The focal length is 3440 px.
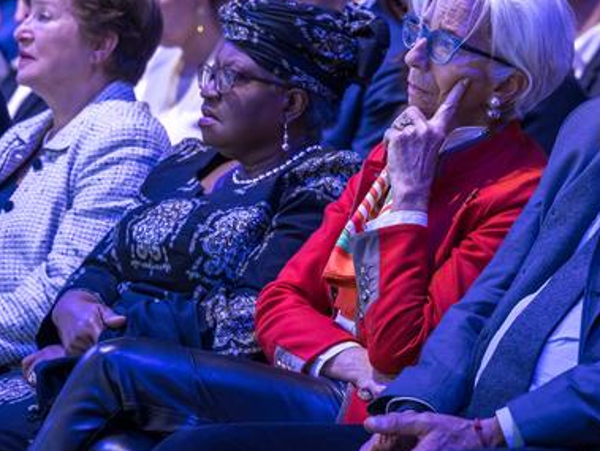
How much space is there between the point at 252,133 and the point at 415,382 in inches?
62.3

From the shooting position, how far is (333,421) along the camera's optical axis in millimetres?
6164

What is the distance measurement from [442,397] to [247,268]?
134 cm

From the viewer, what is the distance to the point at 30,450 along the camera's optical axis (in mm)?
6218

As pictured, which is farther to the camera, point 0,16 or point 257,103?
point 0,16

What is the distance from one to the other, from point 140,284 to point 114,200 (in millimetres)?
552

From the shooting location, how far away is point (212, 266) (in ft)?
22.8

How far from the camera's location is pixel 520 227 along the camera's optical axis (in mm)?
5978

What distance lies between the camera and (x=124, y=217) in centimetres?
739

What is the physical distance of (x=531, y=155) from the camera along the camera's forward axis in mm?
6395

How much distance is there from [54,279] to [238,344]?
2.97 ft

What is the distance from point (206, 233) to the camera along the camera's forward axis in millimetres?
6988

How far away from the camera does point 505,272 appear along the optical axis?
591 cm

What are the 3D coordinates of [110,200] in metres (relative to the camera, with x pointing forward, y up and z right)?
(7.70, 0.06, -0.43)

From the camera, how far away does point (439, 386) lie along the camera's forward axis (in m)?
5.65

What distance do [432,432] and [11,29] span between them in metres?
6.96

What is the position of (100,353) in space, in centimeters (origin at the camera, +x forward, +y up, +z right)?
(610, -23, -35)

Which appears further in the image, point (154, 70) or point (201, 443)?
point (154, 70)

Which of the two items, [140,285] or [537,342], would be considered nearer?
[537,342]

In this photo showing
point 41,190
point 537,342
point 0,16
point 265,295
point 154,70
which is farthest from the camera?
point 0,16

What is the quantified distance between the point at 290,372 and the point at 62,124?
2008 mm

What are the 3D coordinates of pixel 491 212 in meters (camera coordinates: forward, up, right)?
(6.24, 0.02, 0.35)

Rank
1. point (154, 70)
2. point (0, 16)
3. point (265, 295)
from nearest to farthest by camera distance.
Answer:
point (265, 295)
point (154, 70)
point (0, 16)
